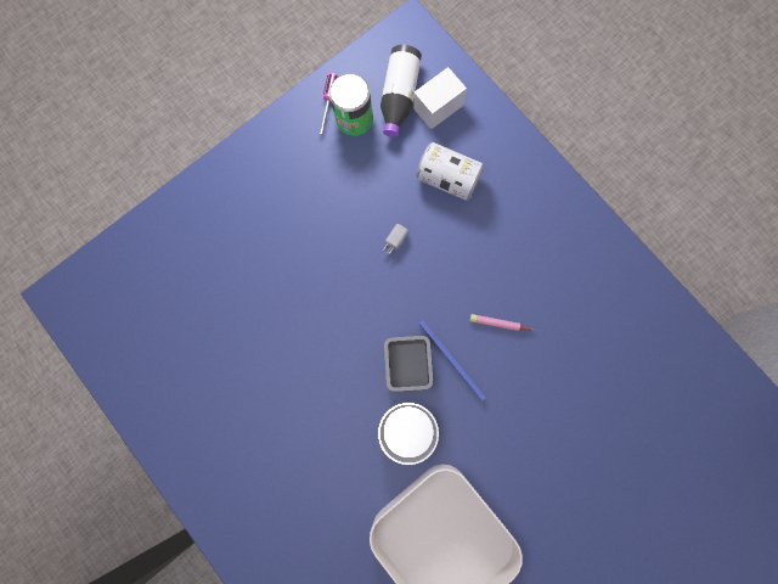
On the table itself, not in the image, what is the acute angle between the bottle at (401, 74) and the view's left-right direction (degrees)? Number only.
79

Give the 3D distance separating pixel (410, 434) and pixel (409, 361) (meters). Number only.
0.130

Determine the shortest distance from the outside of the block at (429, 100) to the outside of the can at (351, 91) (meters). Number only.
0.082

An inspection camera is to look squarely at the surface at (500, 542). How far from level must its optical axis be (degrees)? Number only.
90

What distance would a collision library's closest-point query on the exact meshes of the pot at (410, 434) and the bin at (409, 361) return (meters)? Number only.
0.021

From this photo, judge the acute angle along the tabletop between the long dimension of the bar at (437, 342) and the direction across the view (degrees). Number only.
52

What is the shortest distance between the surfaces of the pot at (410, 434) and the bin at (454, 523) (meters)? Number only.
0.022

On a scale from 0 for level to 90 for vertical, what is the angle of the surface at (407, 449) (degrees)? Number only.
0

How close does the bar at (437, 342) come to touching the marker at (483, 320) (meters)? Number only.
0.067

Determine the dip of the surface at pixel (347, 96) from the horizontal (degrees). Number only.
0

